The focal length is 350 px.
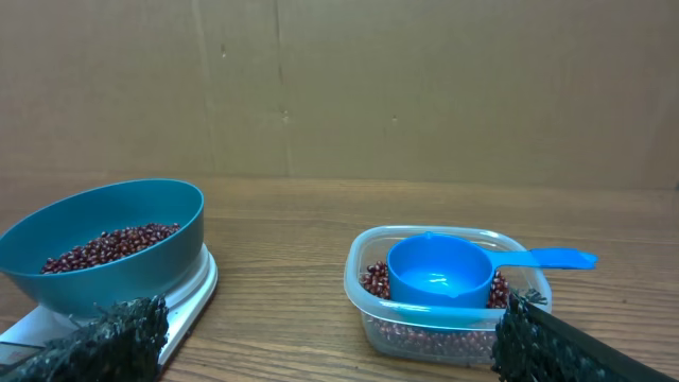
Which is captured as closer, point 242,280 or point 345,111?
point 242,280

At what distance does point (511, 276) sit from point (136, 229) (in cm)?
39.6

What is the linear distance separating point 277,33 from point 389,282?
45.0 cm

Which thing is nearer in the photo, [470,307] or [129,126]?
[470,307]

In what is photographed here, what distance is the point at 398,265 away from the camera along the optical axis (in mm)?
317

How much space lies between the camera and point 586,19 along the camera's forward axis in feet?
1.604

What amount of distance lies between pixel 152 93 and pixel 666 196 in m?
0.897

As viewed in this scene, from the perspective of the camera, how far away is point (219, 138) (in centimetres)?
64.7

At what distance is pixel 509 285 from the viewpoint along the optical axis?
313 millimetres

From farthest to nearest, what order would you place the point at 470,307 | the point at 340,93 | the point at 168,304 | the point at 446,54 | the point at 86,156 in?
the point at 86,156
the point at 340,93
the point at 446,54
the point at 168,304
the point at 470,307

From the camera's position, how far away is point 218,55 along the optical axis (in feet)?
1.918

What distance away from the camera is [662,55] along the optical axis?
49.4 cm

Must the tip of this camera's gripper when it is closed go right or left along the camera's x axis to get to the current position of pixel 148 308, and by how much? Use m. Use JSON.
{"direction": "left", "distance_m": 0.047}

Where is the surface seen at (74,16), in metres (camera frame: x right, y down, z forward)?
(-0.454, -0.300, 0.591)

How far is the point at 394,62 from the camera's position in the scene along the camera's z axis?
55.0 cm

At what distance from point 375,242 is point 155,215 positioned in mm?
257

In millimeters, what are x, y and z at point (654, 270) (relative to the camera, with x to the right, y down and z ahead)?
(362, 92, 389)

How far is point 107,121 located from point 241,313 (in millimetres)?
541

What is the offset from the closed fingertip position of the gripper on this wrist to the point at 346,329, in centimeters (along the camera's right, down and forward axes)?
(0.9, 9.7, 22.9)

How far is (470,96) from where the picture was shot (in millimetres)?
554

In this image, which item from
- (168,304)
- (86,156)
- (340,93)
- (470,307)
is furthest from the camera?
(86,156)

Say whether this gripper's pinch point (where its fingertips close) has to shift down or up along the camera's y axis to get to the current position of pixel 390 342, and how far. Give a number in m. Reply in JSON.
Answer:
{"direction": "down", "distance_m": 0.089}

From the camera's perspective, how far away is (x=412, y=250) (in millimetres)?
326

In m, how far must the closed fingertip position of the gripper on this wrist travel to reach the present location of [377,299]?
0.169

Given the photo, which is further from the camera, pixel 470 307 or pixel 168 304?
pixel 168 304

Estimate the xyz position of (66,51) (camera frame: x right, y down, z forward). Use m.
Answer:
(-0.491, -0.251, 0.619)

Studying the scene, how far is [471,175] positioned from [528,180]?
98 millimetres
